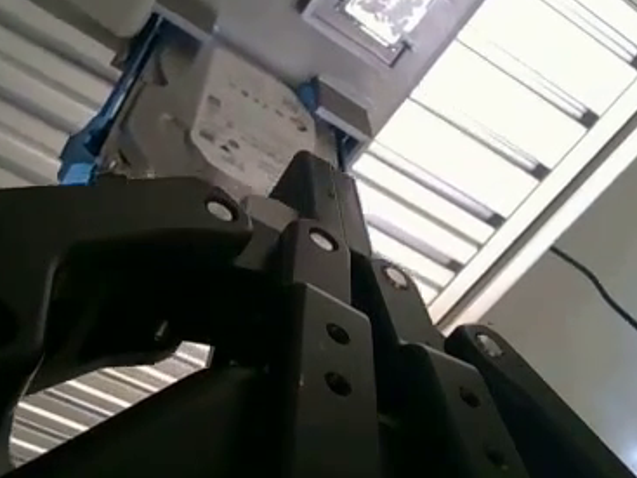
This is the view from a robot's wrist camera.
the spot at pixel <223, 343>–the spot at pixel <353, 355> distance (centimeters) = 3
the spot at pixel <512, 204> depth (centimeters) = 42
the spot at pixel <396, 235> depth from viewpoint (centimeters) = 43
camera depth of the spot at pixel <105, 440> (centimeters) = 7
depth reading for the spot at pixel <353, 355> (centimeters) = 9
